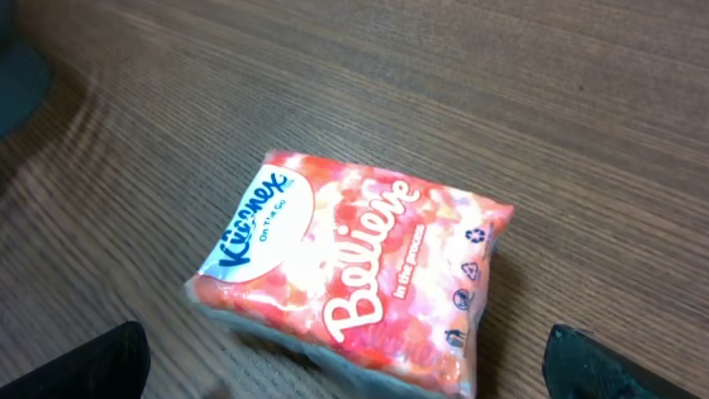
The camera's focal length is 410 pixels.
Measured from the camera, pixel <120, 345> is 83 mm away.
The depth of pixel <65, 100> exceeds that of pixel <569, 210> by 60 mm.
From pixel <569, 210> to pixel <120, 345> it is 133 mm.
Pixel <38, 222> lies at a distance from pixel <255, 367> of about 108 mm.
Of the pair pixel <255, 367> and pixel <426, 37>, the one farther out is pixel <426, 37>.
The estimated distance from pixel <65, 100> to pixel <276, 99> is 108 mm.
